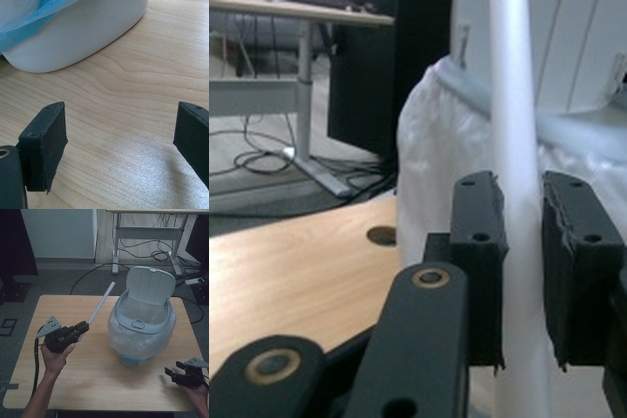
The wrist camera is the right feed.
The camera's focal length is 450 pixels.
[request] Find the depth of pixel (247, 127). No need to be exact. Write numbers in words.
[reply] two hundred forty-seven centimetres
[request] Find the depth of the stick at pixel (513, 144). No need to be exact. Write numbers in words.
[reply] twelve centimetres
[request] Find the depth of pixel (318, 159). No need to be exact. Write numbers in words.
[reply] two hundred twenty-eight centimetres
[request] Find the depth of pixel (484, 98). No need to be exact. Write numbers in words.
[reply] twenty-three centimetres
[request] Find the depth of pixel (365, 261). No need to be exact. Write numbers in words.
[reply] fifty-two centimetres
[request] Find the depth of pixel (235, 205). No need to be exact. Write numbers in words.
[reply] one hundred eighty-one centimetres
